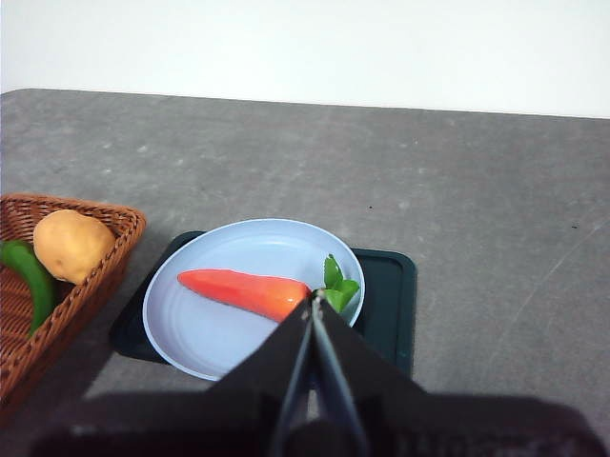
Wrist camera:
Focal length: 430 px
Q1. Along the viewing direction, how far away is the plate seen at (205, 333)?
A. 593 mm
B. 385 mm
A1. B. 385 mm

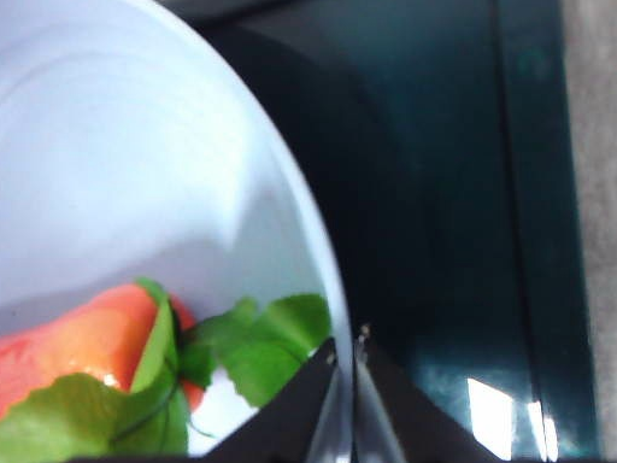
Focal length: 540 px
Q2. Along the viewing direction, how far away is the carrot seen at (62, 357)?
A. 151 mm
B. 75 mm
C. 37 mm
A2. A. 151 mm

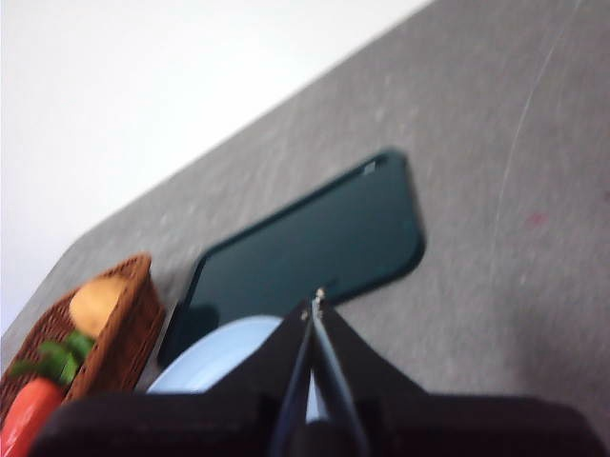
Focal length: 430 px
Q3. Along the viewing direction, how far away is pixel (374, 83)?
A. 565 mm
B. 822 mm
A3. A. 565 mm

